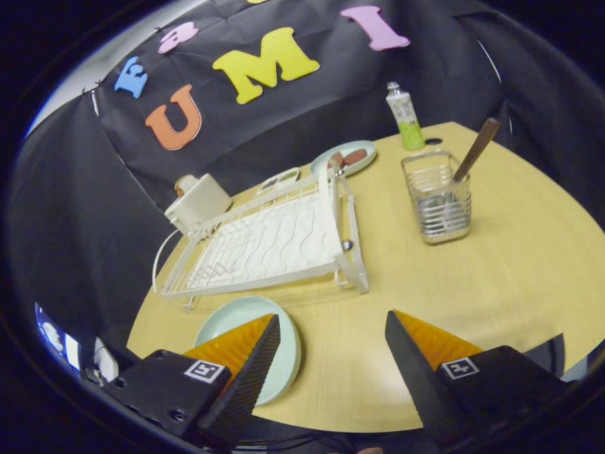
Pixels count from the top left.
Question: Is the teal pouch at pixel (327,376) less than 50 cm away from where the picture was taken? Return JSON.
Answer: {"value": null}

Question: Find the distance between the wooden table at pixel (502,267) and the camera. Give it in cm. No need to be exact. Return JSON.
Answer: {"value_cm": 17}

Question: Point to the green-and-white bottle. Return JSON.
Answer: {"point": [404, 115]}

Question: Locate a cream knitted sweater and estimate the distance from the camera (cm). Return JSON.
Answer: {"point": null, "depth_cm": null}

